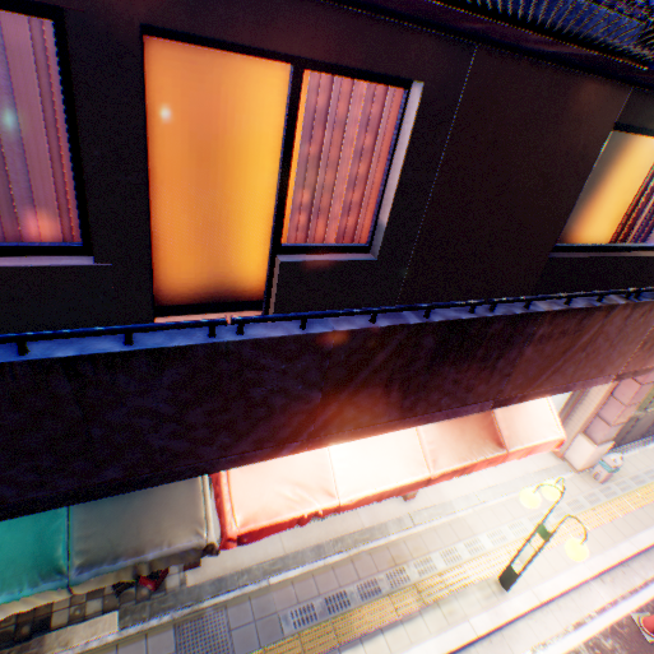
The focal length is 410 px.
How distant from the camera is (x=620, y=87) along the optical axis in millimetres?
4100

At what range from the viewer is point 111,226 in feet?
9.95

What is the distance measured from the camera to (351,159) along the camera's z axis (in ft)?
12.9

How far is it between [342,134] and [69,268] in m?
2.54

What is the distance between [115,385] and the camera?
2282mm

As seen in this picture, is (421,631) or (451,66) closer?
(451,66)

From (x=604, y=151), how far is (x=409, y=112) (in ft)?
12.1

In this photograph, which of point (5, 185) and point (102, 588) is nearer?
point (5, 185)

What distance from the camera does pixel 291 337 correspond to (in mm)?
2572

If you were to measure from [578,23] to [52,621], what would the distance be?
8.29 metres

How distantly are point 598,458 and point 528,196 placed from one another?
7.78 metres

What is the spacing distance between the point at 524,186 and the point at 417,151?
1545 millimetres

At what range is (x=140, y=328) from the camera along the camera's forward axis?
7.16ft

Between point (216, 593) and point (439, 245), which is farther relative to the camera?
point (216, 593)

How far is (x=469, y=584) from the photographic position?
700 centimetres

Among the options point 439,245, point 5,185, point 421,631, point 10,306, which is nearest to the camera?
point 5,185

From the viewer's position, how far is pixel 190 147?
3.32 meters

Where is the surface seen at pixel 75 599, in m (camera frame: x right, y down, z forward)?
(-3.47, 3.74, 5.90)

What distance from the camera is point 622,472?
9.72 metres

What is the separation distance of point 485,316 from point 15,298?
360 centimetres

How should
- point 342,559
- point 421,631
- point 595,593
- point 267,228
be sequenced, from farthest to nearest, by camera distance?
point 595,593 > point 342,559 > point 421,631 > point 267,228

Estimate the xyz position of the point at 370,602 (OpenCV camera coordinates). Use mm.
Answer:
(668, 4186, 6511)

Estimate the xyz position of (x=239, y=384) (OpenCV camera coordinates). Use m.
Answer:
(-0.56, 0.36, 2.63)
